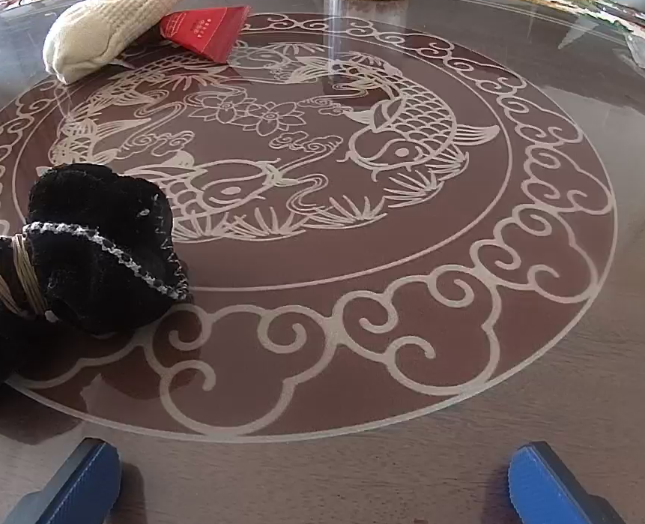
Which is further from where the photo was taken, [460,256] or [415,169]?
[415,169]

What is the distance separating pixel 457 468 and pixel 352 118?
0.554 feet

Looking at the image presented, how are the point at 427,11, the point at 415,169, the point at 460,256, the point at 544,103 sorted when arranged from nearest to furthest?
the point at 460,256, the point at 415,169, the point at 544,103, the point at 427,11

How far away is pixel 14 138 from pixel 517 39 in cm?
37.5

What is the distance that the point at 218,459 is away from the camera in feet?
0.364

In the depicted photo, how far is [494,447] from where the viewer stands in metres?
0.114

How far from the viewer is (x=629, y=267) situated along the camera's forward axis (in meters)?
0.162

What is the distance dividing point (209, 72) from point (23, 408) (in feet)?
0.710

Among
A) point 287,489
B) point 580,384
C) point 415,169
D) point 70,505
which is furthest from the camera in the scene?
point 415,169

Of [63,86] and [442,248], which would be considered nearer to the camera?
[442,248]

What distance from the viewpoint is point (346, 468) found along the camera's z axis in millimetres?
110

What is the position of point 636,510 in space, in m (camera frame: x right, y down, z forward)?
(0.094, 0.069, 0.098)

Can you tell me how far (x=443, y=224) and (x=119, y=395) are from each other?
12.8cm

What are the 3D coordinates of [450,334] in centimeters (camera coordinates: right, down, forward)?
(4.0, 2.2, 13.9)

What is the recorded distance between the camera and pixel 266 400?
12.3cm

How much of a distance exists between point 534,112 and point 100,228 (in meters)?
0.235

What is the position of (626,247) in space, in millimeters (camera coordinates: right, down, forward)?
(132, -10, 169)

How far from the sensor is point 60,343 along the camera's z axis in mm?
132

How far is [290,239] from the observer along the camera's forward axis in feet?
0.539

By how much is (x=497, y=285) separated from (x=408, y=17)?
285mm

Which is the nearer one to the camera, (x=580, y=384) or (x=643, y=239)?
(x=580, y=384)

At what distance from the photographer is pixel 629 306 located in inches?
5.84

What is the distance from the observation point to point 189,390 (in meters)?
0.124
